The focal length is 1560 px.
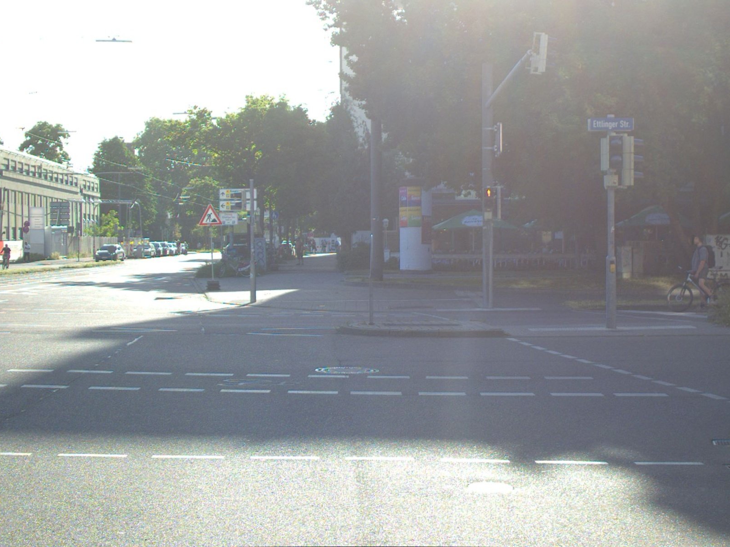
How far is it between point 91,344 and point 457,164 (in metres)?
24.4

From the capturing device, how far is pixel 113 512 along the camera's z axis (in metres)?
9.11

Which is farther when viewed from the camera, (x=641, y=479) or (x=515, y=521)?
(x=641, y=479)

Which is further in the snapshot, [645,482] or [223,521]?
[645,482]

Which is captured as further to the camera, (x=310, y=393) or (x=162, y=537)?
(x=310, y=393)

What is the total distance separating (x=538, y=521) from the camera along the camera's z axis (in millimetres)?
9176

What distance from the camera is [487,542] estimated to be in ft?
27.5

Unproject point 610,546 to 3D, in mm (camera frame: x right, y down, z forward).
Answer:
(1320, 1459, 8414)

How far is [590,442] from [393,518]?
4.07 metres

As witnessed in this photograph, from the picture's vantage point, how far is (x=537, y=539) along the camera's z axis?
849 cm

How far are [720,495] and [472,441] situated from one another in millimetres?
2935

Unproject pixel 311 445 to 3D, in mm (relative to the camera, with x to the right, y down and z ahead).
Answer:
(-418, 1335, 12185)

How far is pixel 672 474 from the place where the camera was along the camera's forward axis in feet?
36.5

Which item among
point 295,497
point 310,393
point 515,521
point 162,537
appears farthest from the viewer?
point 310,393

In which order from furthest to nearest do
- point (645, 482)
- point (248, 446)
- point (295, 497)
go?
point (248, 446)
point (645, 482)
point (295, 497)

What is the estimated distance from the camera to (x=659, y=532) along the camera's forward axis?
8.77 m

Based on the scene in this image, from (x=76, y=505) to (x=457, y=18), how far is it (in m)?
40.5

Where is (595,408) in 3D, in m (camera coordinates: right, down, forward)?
(2.27, 1.32, 15.42)

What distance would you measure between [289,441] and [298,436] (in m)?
0.32

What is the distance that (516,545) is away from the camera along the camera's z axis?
27.4 feet

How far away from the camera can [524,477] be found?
426 inches

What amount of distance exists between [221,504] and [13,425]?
4326 millimetres

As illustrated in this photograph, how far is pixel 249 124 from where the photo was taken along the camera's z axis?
7715cm
